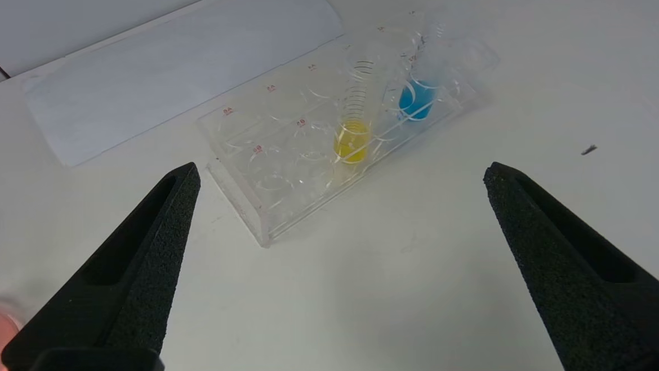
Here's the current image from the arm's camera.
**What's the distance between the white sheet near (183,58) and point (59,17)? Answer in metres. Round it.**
I get 0.11 metres.

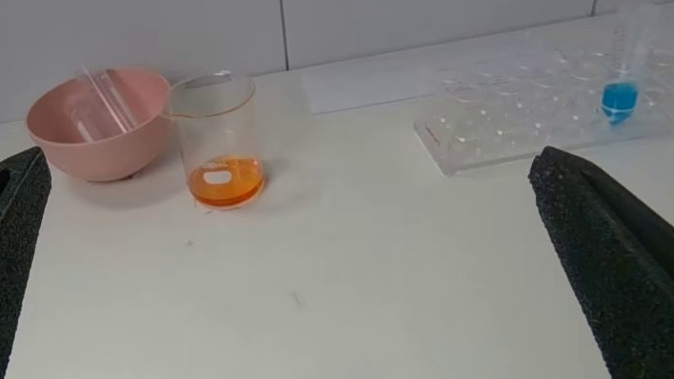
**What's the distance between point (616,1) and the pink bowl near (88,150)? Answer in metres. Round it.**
I get 0.68 metres.

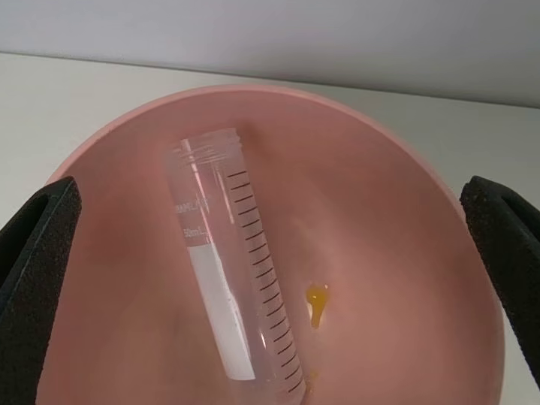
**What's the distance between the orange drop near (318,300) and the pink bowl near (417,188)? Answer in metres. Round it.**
I get 0.07 metres.

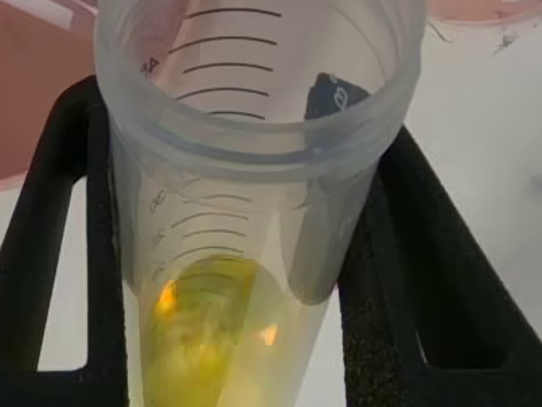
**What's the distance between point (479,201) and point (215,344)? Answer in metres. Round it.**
I get 0.17 metres.

